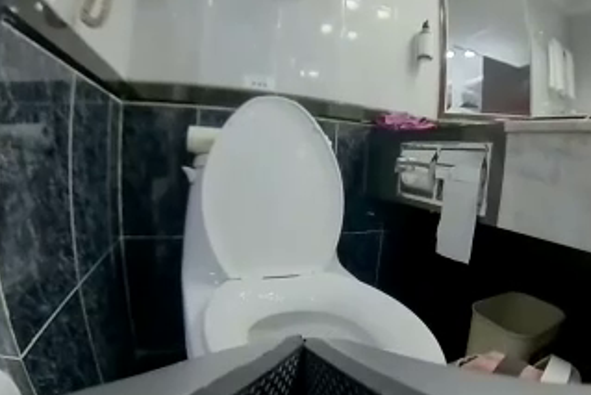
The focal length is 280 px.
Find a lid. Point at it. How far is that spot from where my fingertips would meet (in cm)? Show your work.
Where the fingertips would meet: at (324, 326), depth: about 11.0 cm
Lid: at (273, 199), depth: about 68.1 cm
Ahead = object depth - fingertip depth = 68.1 - 11.0 = 57.1 cm
Right of the fingertips: about -8.7 cm
Down from the fingertips: about -4.9 cm
Distance = sqrt(ahead^2 + right^2 + down^2) = sqrt(57.1^2 + (-8.7)^2 + (-4.9)^2) = 58.0 cm
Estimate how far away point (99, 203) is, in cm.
57.8
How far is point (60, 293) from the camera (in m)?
0.367
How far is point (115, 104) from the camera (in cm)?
66.1
